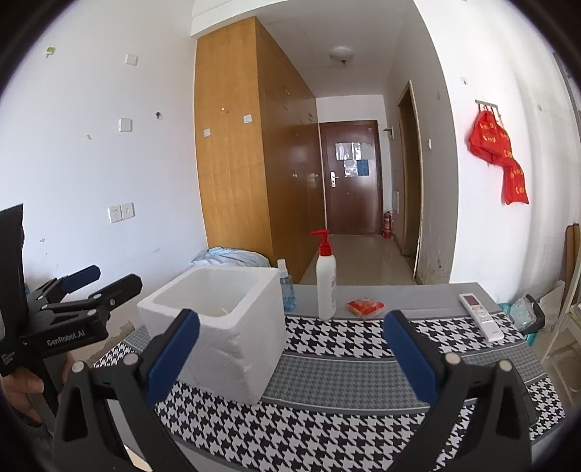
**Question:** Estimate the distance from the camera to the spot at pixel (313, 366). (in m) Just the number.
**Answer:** 0.35

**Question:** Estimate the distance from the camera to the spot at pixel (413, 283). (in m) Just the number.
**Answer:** 1.98

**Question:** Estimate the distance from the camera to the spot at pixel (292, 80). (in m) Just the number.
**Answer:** 1.99

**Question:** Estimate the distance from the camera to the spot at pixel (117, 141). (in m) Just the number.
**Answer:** 0.86

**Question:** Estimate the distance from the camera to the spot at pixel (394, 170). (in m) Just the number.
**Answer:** 3.01

